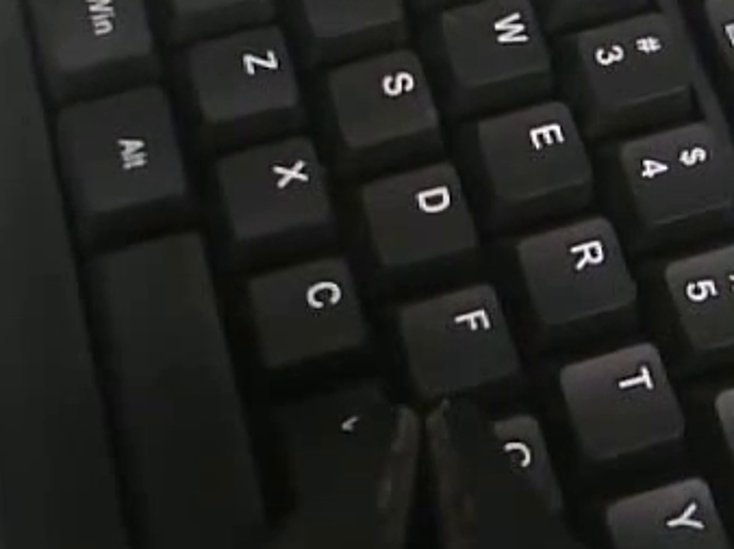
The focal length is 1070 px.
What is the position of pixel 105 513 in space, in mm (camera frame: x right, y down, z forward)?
(-35, 32, 145)

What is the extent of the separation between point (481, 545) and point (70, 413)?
8.2 centimetres

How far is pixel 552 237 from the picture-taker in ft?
0.49

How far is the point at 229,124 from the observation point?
0.16 metres

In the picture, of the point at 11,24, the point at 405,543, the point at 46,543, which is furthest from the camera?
the point at 11,24

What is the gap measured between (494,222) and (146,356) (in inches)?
2.05

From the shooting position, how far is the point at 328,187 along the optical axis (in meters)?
0.15

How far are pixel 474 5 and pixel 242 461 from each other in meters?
0.07

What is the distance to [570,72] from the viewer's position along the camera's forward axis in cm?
15.9

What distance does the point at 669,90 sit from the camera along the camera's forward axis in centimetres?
15.6

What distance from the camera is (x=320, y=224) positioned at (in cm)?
15.2

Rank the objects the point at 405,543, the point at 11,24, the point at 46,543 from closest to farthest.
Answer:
the point at 405,543
the point at 46,543
the point at 11,24

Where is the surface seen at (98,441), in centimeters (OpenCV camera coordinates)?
(-3.6, 2.3, 14.8)

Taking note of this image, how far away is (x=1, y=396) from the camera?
15.2cm

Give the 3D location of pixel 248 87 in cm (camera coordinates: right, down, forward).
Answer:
(-1.7, -2.8, 15.8)

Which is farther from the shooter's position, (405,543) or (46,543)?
(46,543)

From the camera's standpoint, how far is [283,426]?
14.4 centimetres

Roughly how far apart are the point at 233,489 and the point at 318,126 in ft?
0.17

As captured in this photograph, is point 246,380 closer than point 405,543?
No

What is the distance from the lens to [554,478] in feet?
0.46

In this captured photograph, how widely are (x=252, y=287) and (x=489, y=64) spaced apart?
0.159 feet

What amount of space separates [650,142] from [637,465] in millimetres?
46
